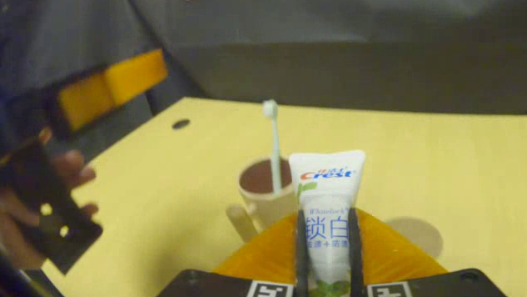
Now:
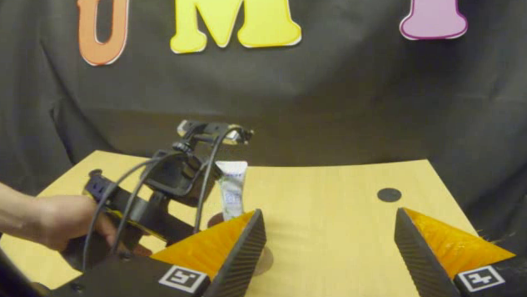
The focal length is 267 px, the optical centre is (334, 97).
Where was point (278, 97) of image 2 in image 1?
[446, 21]
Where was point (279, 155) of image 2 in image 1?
[434, 99]
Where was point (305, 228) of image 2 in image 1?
[484, 193]
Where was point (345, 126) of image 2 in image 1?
[519, 65]
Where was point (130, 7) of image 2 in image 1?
out of view
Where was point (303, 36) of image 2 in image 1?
out of view
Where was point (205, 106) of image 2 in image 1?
[340, 31]
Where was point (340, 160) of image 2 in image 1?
[504, 110]
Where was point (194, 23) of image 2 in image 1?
out of view
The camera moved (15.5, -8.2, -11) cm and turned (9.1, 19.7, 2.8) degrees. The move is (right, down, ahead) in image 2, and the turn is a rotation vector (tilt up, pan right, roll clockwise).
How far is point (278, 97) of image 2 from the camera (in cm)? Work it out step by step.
In image 1: (446, 21)
Lens distortion: too large to triangulate
Depth by eye ≈ 57.6 cm
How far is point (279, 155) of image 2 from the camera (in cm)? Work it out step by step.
In image 1: (434, 99)
Lens distortion: too large to triangulate
Depth by eye ≈ 63.5 cm
